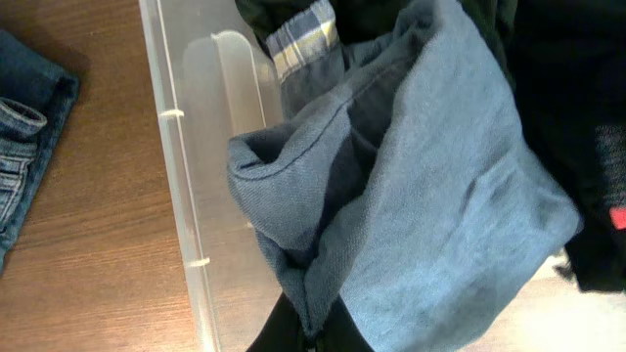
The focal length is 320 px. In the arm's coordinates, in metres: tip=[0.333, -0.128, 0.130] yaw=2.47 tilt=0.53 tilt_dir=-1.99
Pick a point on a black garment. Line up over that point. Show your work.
Black garment: at (568, 45)
Where the gripper would land: (340, 233)
Error right in the picture ≈ 0.109 m
Error up in the picture ≈ 0.099 m
Picture right, in the arm's axes = (cos(yaw), sin(yaw)) = (cos(2.47), sin(2.47)) = (-0.783, 0.622)
Picture up, in the arm's axes = (-sin(yaw), cos(yaw)) = (-0.622, -0.783)
Move = error right × picture right + error up × picture up = 0.109 × (-0.783, 0.622) + 0.099 × (-0.622, -0.783) = (-0.147, -0.010) m
Goal = tip + move = (0.333, -0.128) + (-0.147, -0.010) = (0.186, -0.138) m
Distance to move = √((-0.147)² + (-0.010)²) = 0.147 m
Lined up before the move (within 0.02 m)? 0.147 ≥ 0.02, so no
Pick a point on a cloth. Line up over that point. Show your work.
Cloth: at (37, 84)
Where the gripper would land: (340, 233)
Error right in the picture ≈ -0.236 m
Error up in the picture ≈ 0.112 m
Picture right, in the arm's axes = (cos(yaw), sin(yaw)) = (cos(2.47), sin(2.47)) = (-0.783, 0.622)
Picture up, in the arm's axes = (-sin(yaw), cos(yaw)) = (-0.622, -0.783)
Move = error right × picture right + error up × picture up = -0.236 × (-0.783, 0.622) + 0.112 × (-0.622, -0.783) = (0.115, -0.234) m
Goal = tip + move = (0.333, -0.128) + (0.115, -0.234) = (0.448, -0.362) m
Distance to move = √(0.115² + (-0.234)²) = 0.261 m
Lined up before the move (within 0.02 m)? 0.261 ≥ 0.02, so no
